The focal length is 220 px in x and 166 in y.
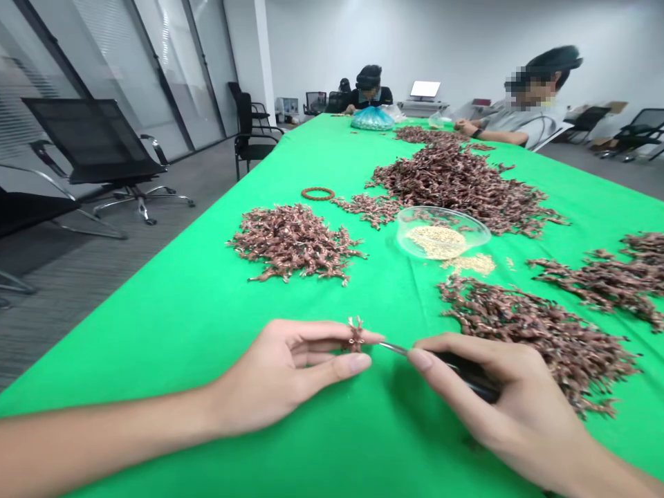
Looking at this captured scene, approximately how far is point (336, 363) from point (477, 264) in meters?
0.320

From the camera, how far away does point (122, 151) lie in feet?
5.753

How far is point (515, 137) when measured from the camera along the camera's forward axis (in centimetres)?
121.1

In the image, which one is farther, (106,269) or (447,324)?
(106,269)

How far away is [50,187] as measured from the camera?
0.971 m

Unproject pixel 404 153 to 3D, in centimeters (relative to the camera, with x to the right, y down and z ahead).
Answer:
(32.1, -56.4, 98.9)

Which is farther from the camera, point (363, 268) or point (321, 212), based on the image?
point (321, 212)

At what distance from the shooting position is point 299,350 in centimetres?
19.9

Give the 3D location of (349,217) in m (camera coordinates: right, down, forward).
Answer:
(0.036, -0.088, 0.463)

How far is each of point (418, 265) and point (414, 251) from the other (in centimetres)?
4.0

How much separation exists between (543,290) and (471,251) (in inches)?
4.55

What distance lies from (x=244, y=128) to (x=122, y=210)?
53.24 inches

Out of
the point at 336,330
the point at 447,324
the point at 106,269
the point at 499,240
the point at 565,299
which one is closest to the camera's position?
the point at 336,330

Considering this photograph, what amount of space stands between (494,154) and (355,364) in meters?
1.330

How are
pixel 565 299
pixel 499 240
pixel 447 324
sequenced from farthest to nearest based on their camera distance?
1. pixel 499 240
2. pixel 565 299
3. pixel 447 324

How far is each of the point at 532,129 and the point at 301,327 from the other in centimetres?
170.3

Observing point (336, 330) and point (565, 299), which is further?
point (565, 299)

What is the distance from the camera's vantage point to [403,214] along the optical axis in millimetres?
487

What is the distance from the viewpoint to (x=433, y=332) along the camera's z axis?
0.264 m

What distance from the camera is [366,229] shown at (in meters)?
0.430

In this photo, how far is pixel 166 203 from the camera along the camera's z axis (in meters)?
1.671

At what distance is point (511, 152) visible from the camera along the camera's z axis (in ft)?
3.517

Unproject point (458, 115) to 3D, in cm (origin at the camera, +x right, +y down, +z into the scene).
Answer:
(295.3, -416.2, 528.1)
